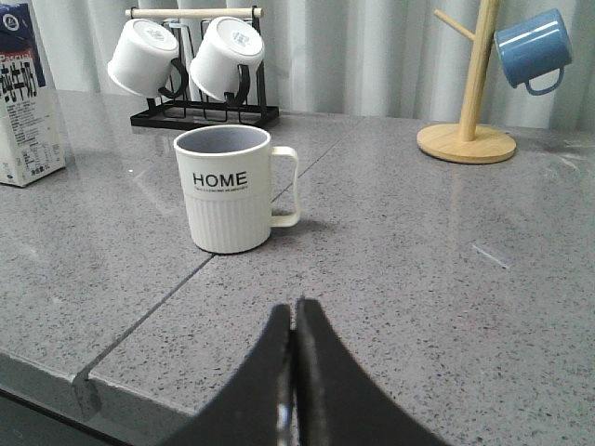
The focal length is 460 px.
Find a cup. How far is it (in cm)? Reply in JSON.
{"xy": [227, 190], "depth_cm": 37.3}
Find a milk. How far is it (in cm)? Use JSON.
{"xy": [28, 102], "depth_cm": 54.0}
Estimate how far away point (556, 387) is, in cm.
27.0
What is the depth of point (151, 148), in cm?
67.1
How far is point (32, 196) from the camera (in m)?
0.532
